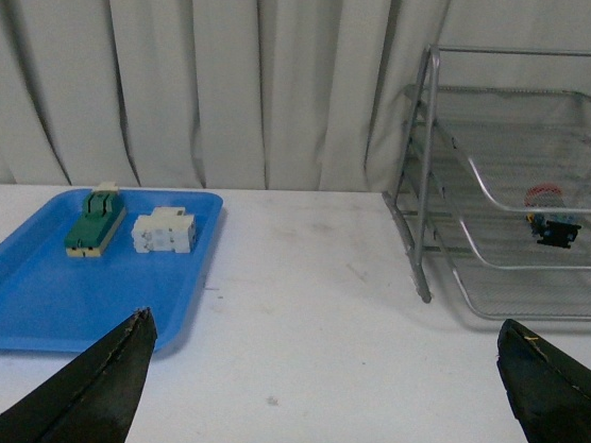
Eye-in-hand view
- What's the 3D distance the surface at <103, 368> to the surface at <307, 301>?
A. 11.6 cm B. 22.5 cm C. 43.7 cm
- C. 43.7 cm
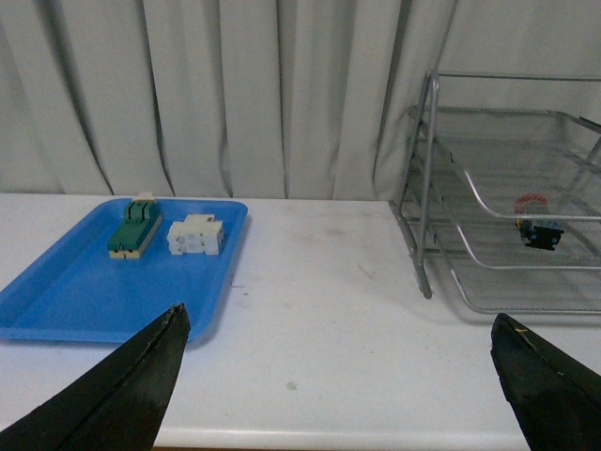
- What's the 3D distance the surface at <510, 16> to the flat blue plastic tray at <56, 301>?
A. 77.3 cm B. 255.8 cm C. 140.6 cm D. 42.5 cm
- A. 77.3 cm
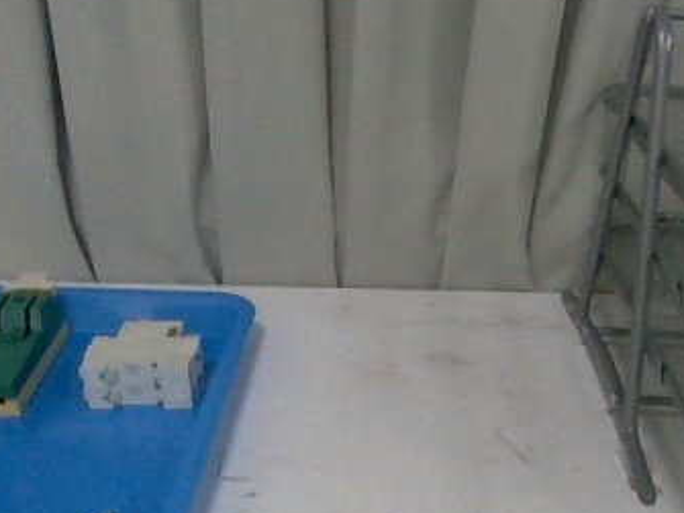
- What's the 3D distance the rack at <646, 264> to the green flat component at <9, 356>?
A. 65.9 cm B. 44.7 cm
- B. 44.7 cm
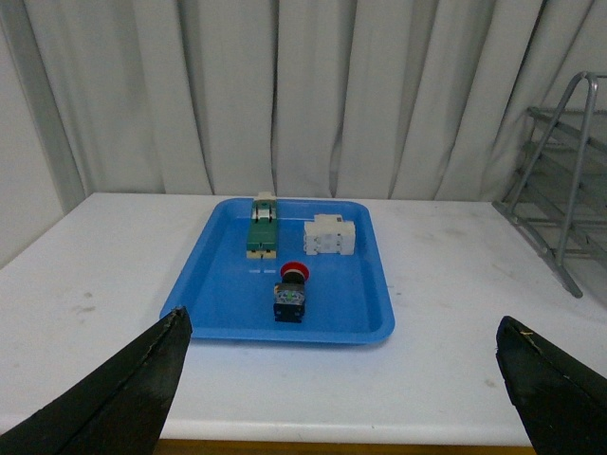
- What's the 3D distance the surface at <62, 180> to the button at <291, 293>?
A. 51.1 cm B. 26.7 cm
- A. 51.1 cm
